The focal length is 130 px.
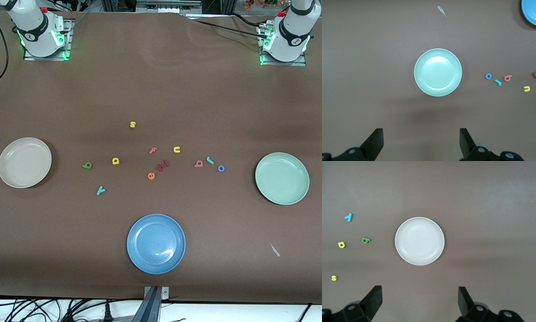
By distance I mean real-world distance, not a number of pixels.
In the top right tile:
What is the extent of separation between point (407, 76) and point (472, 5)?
0.396 meters

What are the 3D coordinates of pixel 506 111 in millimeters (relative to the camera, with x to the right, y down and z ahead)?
(345, 133, 578)

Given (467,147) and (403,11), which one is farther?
(403,11)

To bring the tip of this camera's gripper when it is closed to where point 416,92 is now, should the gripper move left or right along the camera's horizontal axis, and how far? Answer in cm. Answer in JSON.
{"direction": "left", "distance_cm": 4.9}

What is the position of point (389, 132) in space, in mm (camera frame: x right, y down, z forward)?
(-184, 231, 593)

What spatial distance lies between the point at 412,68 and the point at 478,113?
355 millimetres

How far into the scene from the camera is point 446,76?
557mm

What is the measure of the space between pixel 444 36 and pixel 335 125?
2.075ft

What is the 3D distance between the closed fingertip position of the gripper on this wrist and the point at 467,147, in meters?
0.065

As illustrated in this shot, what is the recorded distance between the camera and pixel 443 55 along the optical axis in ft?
1.780

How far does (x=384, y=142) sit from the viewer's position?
1.965 ft

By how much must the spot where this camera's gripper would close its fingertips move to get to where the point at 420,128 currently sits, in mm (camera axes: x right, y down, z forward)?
(-35, 150, 425)

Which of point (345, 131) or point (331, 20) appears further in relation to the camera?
point (345, 131)

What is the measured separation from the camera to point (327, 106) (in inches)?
22.83

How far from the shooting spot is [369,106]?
579 mm

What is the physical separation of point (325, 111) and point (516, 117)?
2.854 ft

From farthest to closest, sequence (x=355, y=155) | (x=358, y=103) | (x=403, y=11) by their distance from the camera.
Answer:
(x=358, y=103), (x=403, y=11), (x=355, y=155)

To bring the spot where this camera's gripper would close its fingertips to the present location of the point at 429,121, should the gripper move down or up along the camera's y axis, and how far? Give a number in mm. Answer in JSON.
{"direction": "down", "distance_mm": 115}

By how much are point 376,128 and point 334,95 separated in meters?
0.237

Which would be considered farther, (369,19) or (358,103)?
(358,103)

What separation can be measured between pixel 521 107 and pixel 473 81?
0.822 feet

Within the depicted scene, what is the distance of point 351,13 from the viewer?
0.531 metres

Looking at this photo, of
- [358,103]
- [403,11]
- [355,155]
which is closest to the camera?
[355,155]

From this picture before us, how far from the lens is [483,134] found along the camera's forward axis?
591 mm

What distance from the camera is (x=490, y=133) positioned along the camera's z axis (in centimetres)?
59.0

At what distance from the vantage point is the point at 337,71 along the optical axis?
1.839ft

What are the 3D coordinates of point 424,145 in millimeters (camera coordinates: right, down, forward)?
(-26, 296, 600)
